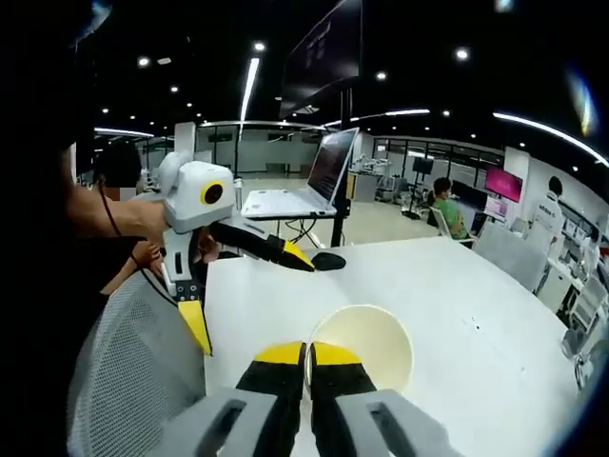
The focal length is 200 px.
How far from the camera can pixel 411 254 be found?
0.712m

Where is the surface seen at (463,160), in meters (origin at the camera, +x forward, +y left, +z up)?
(3.490, -3.914, 2.073)

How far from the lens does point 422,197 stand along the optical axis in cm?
409.5

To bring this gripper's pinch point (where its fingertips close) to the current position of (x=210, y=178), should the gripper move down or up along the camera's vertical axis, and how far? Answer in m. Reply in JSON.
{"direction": "up", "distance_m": 0.119}

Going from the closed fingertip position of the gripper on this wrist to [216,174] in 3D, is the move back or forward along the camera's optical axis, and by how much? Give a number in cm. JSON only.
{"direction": "forward", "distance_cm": 4.9}

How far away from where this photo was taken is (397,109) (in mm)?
3550

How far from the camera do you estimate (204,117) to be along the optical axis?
456.7 centimetres

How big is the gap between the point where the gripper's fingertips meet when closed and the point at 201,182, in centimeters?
16.5

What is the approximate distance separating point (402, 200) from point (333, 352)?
5.112 metres

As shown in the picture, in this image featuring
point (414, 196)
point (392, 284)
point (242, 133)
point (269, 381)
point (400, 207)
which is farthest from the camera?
point (242, 133)

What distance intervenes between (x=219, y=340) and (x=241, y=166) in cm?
591.1

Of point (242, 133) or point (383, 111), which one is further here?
point (242, 133)

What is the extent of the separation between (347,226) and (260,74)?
10.664 feet

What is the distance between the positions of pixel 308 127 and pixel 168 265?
5964mm

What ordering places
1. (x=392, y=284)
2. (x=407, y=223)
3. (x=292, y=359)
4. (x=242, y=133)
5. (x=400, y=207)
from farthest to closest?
(x=242, y=133)
(x=400, y=207)
(x=407, y=223)
(x=392, y=284)
(x=292, y=359)

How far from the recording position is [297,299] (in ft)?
1.461

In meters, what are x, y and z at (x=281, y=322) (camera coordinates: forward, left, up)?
(0.377, 0.048, -0.155)

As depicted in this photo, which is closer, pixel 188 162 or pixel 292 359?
pixel 292 359

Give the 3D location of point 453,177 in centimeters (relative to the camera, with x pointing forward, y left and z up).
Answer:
(377.2, -365.0, 164.7)

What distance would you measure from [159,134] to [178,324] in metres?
6.822

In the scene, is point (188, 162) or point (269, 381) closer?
point (269, 381)

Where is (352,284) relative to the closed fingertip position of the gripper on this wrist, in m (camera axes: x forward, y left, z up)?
(0.386, -0.113, -0.050)

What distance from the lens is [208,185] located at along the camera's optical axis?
173 millimetres

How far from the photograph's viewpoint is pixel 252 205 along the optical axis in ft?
1.990

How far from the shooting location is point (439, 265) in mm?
647

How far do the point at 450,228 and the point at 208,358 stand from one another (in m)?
2.160

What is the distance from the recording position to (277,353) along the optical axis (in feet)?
0.297
